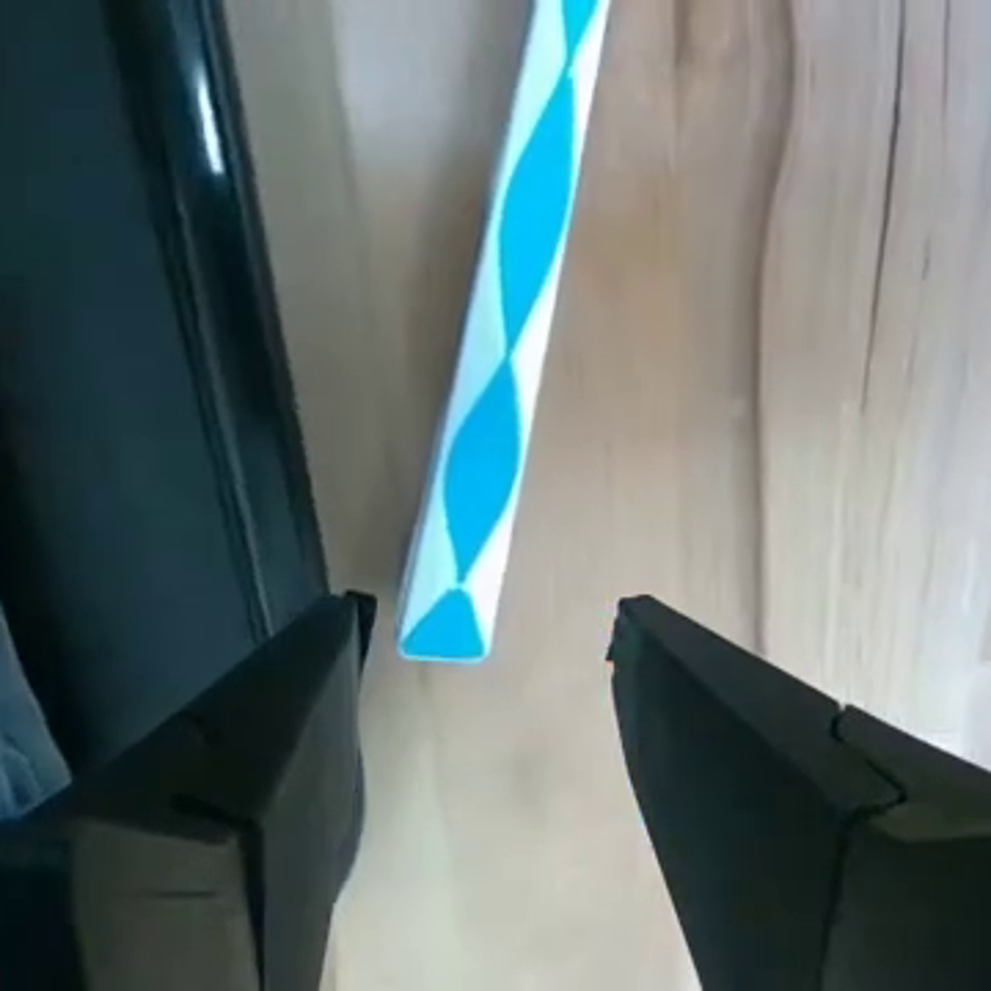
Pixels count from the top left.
<question>Fingertips to the blue-and-white striped knife handle at (505, 348), what's the distance? A rough figure will do.</question>
<answer>The fingertips are 40 mm from the blue-and-white striped knife handle at (505, 348).</answer>
